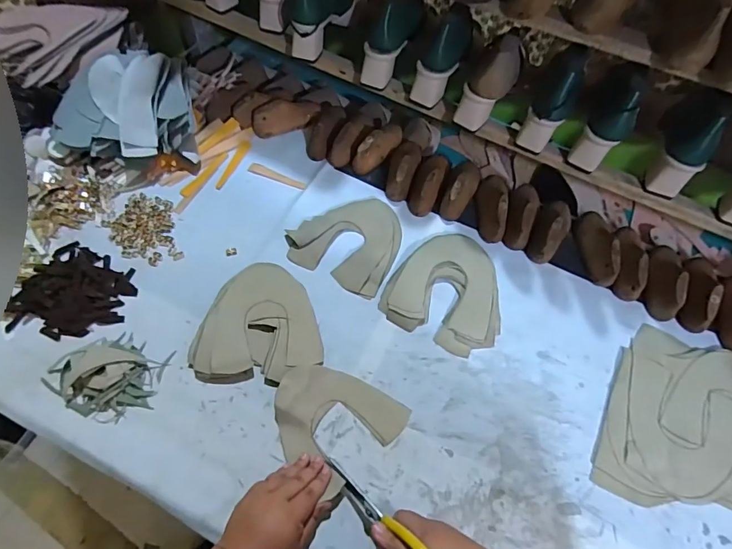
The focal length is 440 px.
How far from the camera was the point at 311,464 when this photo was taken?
0.545 metres

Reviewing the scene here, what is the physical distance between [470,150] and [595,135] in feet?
1.305

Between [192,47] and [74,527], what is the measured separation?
1.310 m

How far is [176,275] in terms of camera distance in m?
0.671

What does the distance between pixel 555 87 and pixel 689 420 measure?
50.1 centimetres

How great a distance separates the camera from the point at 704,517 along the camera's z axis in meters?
0.572

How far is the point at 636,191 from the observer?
706 millimetres

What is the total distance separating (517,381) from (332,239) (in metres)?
0.353

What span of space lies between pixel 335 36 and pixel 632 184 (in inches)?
32.29

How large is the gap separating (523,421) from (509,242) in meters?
0.291

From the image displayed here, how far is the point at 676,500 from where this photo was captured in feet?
1.901

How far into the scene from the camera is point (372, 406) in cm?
60.0

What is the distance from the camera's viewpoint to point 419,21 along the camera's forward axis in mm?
749

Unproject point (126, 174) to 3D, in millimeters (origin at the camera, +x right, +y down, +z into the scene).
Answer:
(-414, -173, 735)

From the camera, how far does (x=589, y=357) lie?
2.184ft

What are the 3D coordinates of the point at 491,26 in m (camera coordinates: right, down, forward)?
(0.266, -0.529, 0.949)

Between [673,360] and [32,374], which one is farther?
[673,360]

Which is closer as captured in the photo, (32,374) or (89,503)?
(32,374)

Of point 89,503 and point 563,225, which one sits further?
point 89,503

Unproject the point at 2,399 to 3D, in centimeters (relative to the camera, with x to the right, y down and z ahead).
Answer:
(-48.4, 16.6, 55.8)

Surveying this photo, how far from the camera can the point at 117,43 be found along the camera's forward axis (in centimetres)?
75.8

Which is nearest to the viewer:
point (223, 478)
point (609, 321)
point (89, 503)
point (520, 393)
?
point (223, 478)

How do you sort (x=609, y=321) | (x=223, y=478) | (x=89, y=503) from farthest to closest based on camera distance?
(x=89, y=503) > (x=609, y=321) > (x=223, y=478)
